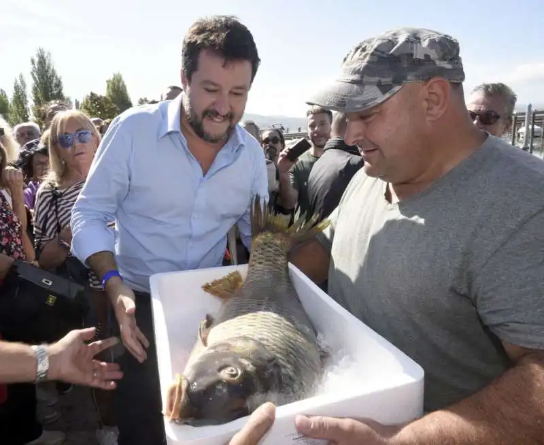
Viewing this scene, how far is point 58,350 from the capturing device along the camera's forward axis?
1778mm

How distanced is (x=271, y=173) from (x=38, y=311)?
8.86ft

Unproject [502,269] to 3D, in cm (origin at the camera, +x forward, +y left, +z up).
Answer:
(124, -64, -13)

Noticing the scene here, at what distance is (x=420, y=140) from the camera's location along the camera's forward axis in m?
1.56

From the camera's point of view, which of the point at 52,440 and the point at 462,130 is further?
the point at 52,440

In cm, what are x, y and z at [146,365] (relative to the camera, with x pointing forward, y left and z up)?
(214, 60, -68)

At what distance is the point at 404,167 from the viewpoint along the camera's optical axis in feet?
5.22

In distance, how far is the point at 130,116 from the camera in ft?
7.72

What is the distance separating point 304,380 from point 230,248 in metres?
1.34

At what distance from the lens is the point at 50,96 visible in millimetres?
49562

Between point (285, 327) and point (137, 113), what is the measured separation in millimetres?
1483

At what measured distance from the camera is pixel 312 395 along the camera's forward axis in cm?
133

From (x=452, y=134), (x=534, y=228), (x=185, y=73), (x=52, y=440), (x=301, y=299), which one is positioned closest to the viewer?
(x=534, y=228)

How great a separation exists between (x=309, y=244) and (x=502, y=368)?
41.7 inches

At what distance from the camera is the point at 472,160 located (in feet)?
4.85

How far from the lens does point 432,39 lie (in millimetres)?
1519

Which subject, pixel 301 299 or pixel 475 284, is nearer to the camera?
pixel 475 284

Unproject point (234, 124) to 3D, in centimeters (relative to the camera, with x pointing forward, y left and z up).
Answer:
(243, 21, 53)

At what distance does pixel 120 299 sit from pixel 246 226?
0.99 metres

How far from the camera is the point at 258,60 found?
2.47 meters

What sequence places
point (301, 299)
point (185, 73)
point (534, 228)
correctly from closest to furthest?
1. point (534, 228)
2. point (301, 299)
3. point (185, 73)

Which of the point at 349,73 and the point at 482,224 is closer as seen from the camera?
the point at 482,224

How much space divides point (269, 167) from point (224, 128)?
2475 mm
